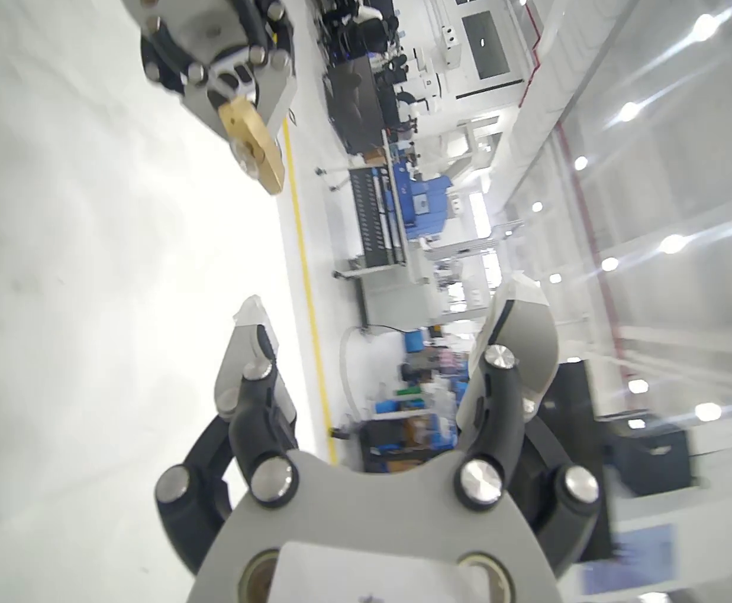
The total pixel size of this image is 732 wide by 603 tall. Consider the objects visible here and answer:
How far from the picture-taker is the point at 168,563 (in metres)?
0.236

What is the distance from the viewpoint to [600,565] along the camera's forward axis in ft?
6.942

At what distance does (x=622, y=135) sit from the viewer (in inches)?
110.28

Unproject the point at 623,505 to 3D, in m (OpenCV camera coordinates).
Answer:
(2.271, 1.806, 2.297)

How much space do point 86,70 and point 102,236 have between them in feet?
0.541

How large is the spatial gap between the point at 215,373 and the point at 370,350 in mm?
3557

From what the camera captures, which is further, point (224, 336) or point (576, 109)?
point (576, 109)

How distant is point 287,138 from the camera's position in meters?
2.402

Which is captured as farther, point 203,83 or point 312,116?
point 312,116

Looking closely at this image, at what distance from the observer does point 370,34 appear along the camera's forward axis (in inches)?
145.43

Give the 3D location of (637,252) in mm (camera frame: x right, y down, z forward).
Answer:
(2994, -532, 2902)

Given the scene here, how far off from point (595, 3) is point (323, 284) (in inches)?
160.56

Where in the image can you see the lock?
(256,146)

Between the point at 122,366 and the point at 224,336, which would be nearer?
the point at 122,366

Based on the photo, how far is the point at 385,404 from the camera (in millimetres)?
3427

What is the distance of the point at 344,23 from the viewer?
11.998 feet

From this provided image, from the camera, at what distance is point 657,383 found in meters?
2.843

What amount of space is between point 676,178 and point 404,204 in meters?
2.476
